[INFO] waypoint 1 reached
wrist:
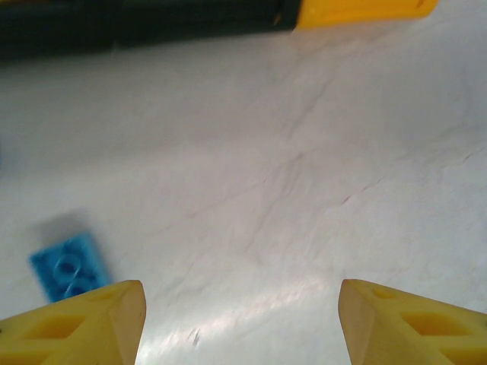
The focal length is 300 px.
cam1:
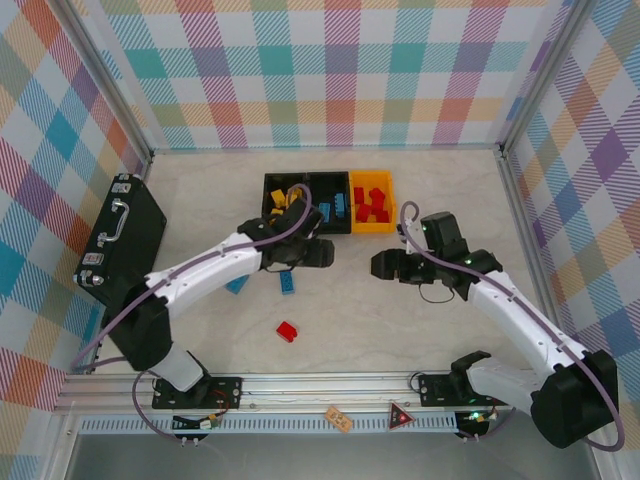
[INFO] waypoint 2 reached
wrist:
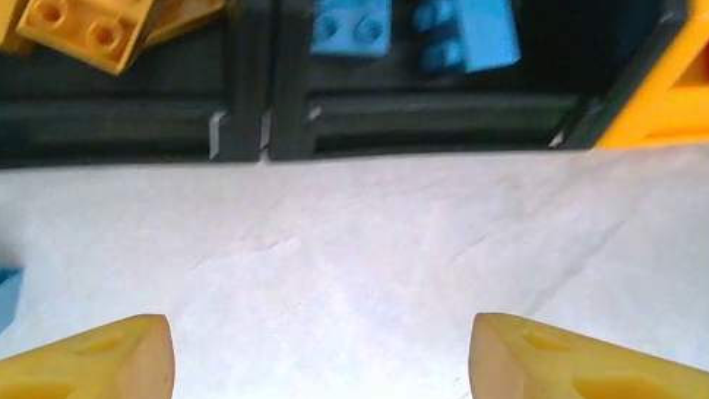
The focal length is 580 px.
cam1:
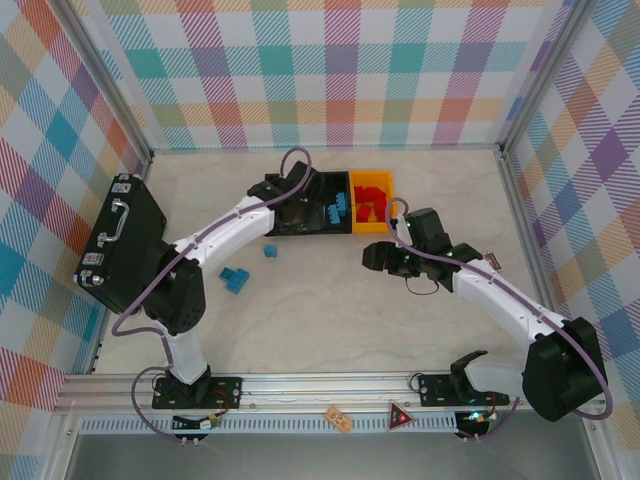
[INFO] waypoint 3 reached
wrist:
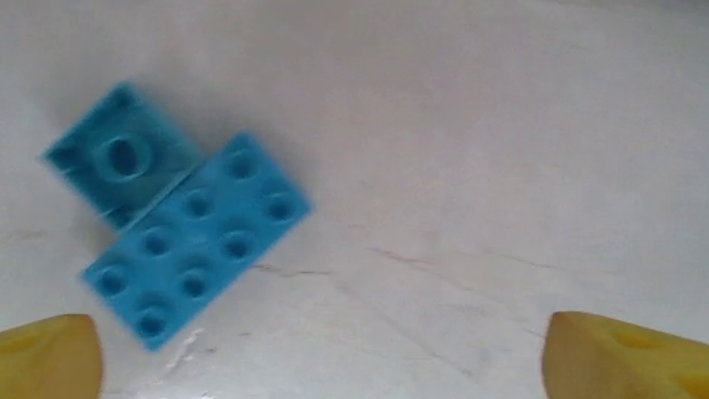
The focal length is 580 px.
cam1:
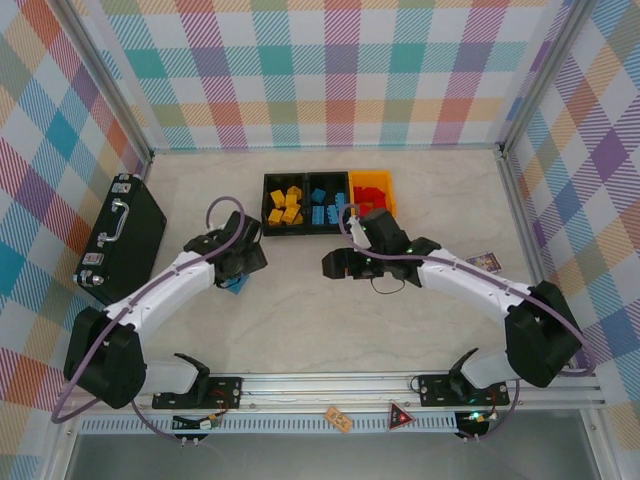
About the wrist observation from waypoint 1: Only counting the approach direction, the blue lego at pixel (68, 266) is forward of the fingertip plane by 6.9 centimeters.
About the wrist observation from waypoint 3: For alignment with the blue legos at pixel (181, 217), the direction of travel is left.
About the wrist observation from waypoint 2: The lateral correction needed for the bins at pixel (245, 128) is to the left.
